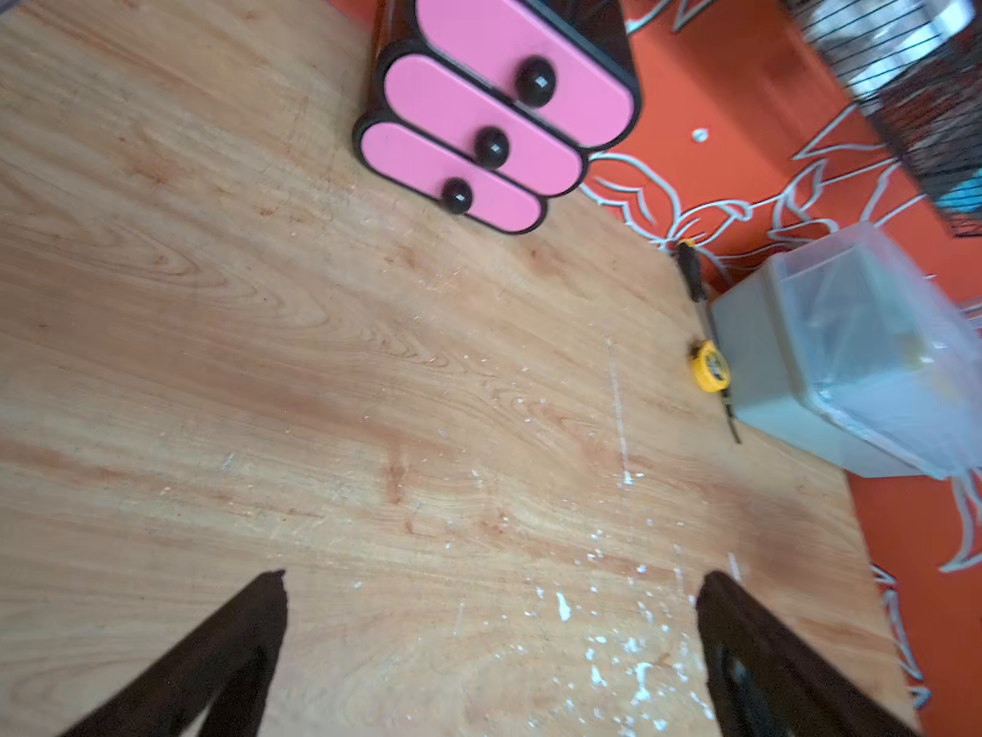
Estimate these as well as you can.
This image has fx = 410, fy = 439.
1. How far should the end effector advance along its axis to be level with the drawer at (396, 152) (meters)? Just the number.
0.328
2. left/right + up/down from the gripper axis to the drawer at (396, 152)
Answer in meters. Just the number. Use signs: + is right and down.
-0.076, -0.076
